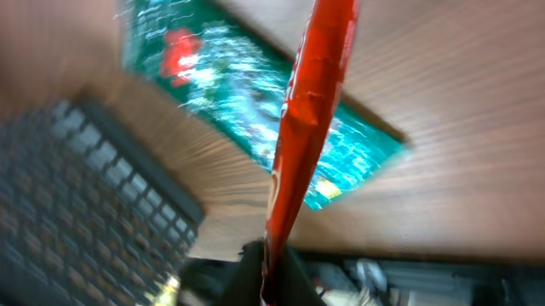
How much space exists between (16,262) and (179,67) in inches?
12.48

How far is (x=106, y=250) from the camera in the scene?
405 millimetres

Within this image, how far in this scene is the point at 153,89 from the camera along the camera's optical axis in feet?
1.225

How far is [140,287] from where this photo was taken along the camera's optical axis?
0.422 metres

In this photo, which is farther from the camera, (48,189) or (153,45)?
(48,189)

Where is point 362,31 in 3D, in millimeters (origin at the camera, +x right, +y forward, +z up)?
(65, 194, 85)

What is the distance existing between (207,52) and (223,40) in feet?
0.082

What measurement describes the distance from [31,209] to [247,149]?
0.999 feet

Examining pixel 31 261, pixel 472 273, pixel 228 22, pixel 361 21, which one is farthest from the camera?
pixel 31 261

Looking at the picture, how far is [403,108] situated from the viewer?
0.213 meters

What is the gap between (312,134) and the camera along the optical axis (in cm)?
8.5

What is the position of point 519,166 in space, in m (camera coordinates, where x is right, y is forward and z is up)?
(0.179, 0.195, -0.010)

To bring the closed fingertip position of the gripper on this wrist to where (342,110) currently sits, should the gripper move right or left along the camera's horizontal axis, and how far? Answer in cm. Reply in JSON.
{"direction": "right", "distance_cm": 6.2}

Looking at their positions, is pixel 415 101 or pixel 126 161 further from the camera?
pixel 126 161

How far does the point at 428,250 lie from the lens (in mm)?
293

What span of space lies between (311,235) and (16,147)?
0.426 m

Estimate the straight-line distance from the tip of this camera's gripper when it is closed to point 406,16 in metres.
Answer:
0.170

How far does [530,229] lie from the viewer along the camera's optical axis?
220mm

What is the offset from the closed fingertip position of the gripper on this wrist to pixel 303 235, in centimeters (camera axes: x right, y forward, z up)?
(5.0, 31.0, -8.7)

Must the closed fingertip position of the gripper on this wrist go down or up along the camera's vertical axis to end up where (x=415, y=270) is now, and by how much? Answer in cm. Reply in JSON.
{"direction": "down", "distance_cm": 9.5}

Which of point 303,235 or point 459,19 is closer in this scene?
point 459,19

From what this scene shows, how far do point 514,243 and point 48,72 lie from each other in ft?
2.396

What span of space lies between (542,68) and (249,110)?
0.703ft

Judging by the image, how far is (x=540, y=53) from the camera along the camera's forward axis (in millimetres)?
154

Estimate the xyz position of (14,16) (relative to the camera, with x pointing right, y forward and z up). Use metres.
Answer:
(-0.421, 0.452, 0.224)

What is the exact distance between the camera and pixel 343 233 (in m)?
0.354

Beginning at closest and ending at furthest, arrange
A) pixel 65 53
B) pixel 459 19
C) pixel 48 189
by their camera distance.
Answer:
pixel 459 19, pixel 48 189, pixel 65 53
